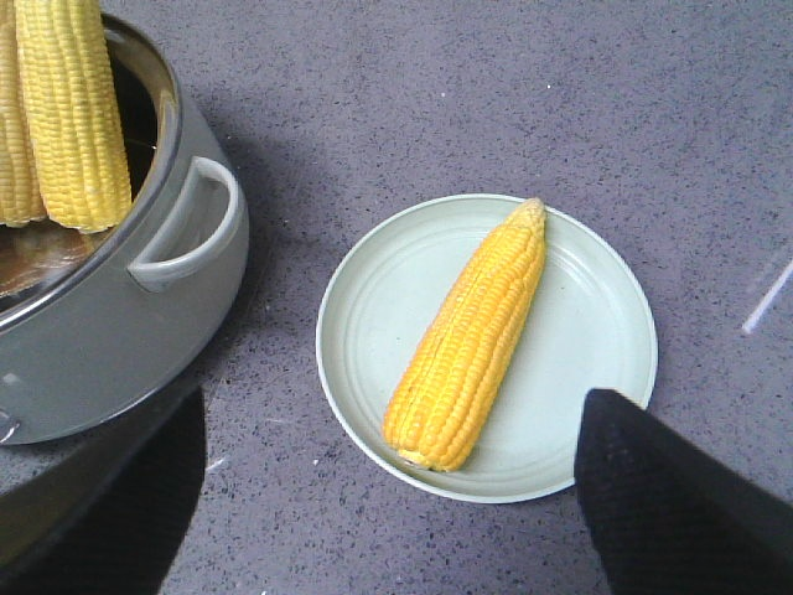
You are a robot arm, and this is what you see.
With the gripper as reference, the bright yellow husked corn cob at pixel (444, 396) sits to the right.
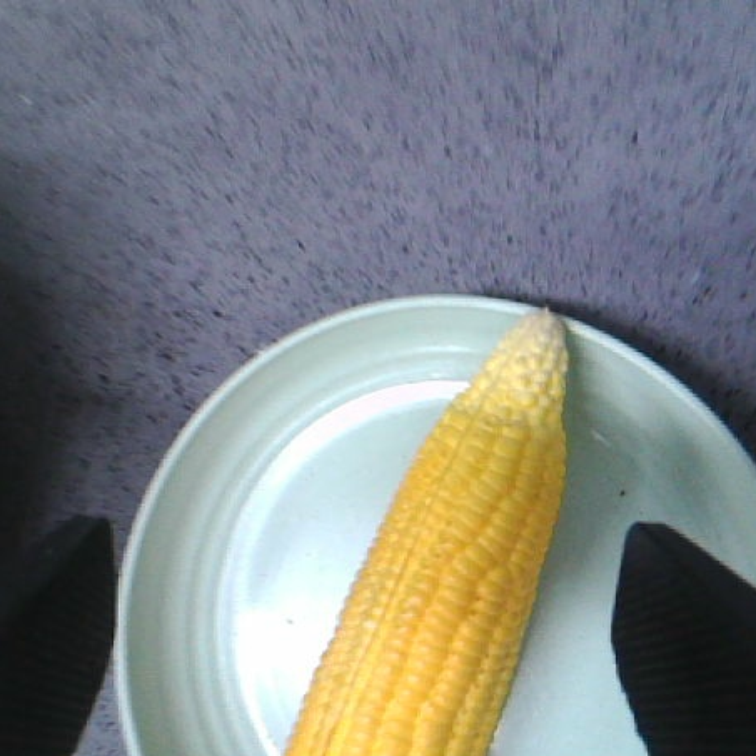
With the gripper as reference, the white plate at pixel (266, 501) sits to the left.
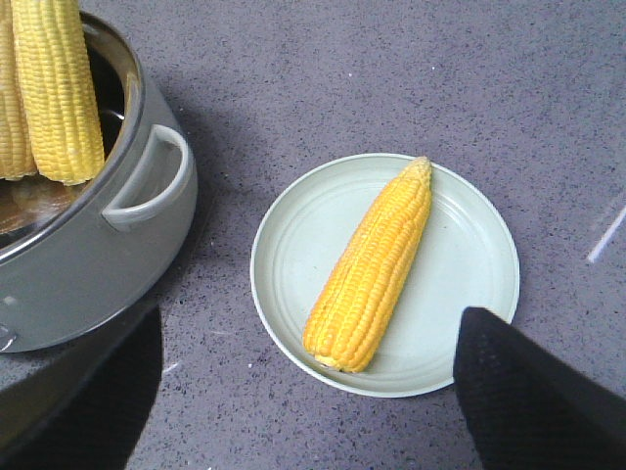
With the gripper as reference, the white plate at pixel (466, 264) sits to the right.
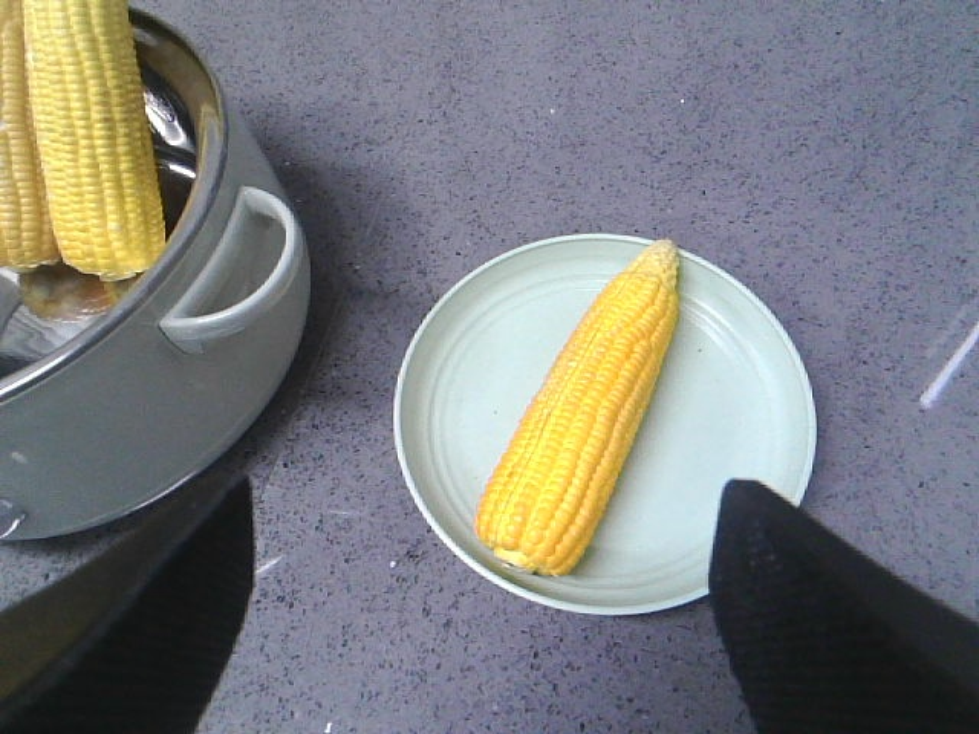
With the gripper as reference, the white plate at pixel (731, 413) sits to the right.
